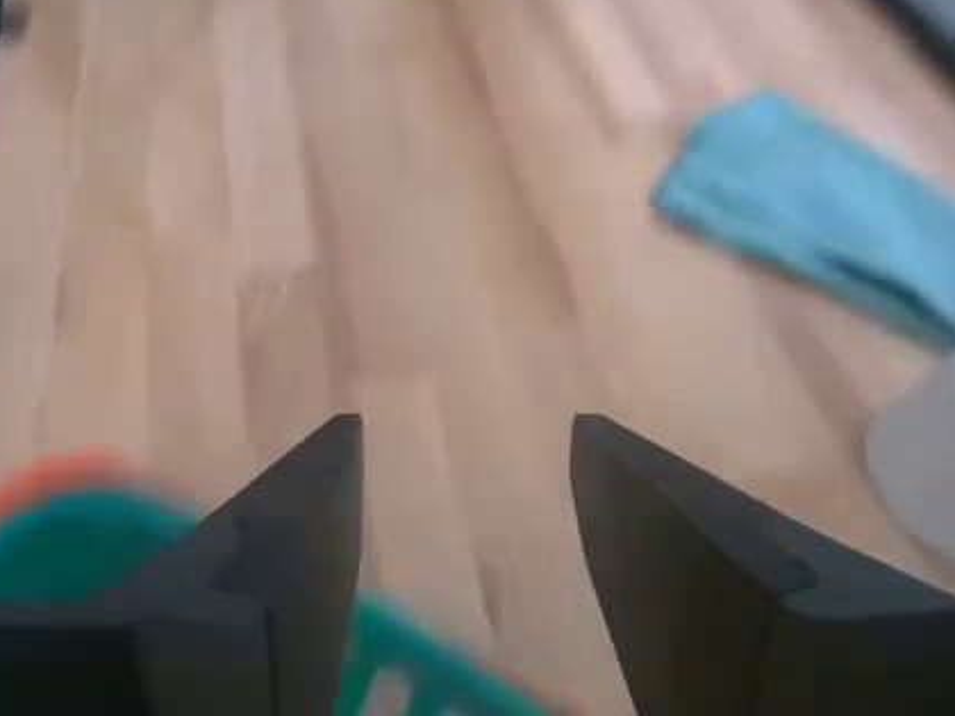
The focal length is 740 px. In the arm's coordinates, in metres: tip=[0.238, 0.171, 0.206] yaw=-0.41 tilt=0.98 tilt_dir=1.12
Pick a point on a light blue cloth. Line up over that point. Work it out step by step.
Light blue cloth: at (774, 185)
Spot straight below the gripper: (411, 642)
Gap right in the image ≈ 0.244 m
Gap up in the image ≈ 0.297 m
Image right, in the arm's axes = (cos(yaw), sin(yaw)) = (cos(-0.41), sin(-0.41)) = (0.917, -0.399)
Image up, in the arm's axes = (-sin(yaw), cos(yaw)) = (0.399, 0.917)
Move = gap right × image right + gap up × image up = 0.244 × (0.917, -0.399) + 0.297 × (0.399, 0.917) = (0.342, 0.175) m
Target = tip + move = (0.238, 0.171) + (0.342, 0.175) = (0.580, 0.346) m
Distance to move = √(0.342² + 0.175²) = 0.384 m
Lined up before moving (within 0.02 m)? 0.384 ≥ 0.02, so no
